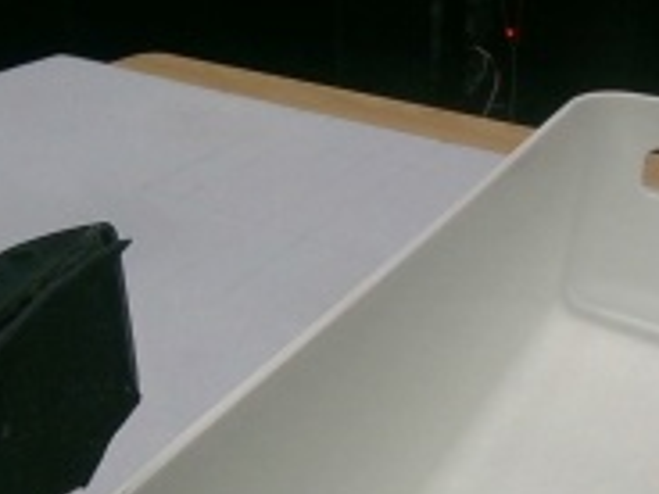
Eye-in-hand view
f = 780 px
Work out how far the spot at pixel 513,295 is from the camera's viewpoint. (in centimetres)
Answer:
28.8 centimetres
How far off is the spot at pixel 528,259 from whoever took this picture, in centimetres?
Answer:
29.2 centimetres
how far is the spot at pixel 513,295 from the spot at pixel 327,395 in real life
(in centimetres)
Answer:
12.1 centimetres
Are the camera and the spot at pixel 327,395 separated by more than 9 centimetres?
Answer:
yes
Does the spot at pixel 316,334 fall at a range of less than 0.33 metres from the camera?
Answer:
yes
